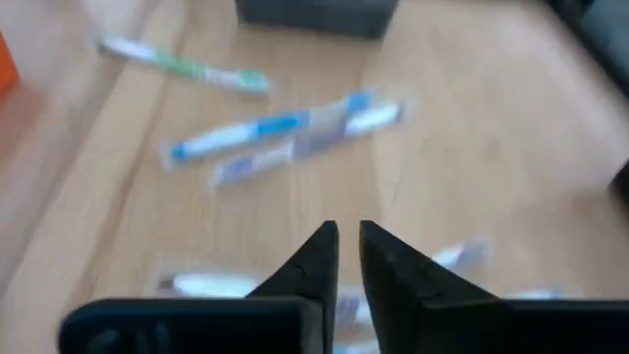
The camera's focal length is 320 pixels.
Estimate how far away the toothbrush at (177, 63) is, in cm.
33.5
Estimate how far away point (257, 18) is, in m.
0.360
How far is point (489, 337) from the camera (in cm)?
3.9
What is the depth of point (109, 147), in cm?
25.0
